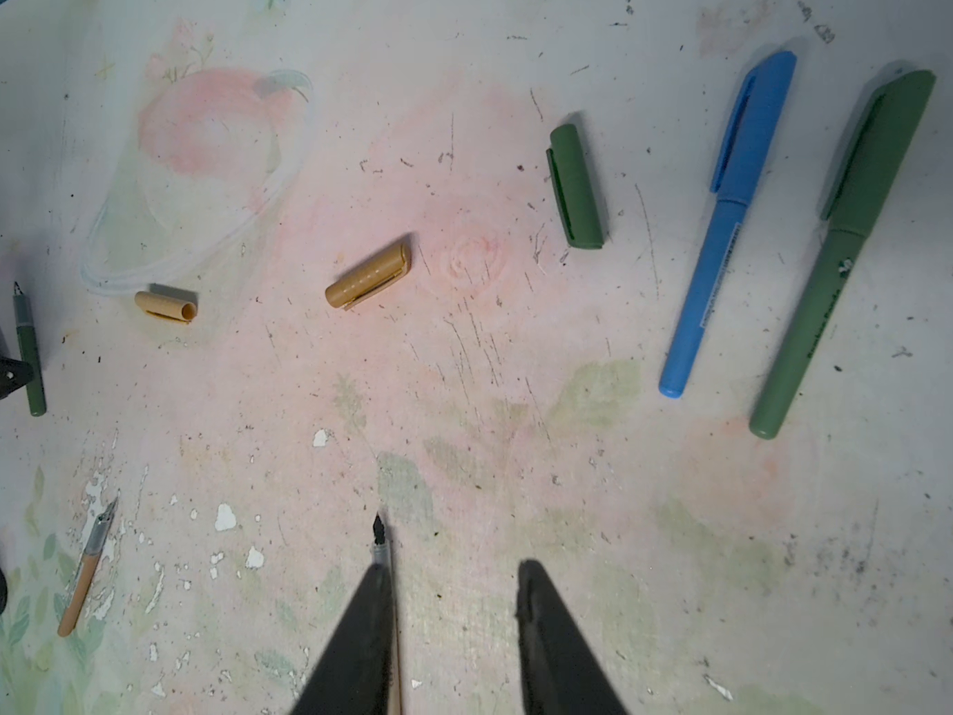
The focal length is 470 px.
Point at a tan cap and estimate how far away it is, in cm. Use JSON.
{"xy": [368, 277], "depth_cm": 26.8}
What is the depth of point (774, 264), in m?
0.196
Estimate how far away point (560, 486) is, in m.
0.228
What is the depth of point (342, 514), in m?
0.282
